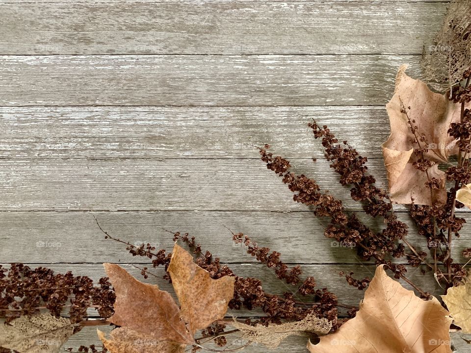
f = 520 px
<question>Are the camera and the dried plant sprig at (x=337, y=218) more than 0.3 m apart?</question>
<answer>yes</answer>
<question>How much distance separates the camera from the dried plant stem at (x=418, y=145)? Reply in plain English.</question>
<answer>In camera coordinates, the dried plant stem at (x=418, y=145) has a depth of 0.555 m.</answer>
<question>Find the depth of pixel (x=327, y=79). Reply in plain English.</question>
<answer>The picture puts pixel (x=327, y=79) at a depth of 0.594 m.</answer>
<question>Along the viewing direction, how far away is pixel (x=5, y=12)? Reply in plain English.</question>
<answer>Seen from the camera, pixel (x=5, y=12) lies at a depth of 0.596 m.</answer>
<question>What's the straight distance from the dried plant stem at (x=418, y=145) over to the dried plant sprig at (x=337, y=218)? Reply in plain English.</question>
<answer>Measured point to point, the dried plant stem at (x=418, y=145) and the dried plant sprig at (x=337, y=218) are 0.117 m apart.</answer>
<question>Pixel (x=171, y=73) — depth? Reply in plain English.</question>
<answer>In this image, the depth of pixel (x=171, y=73) is roughly 0.596 m.</answer>
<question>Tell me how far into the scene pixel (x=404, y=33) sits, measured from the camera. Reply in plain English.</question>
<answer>Pixel (x=404, y=33) sits 0.591 m from the camera.</answer>
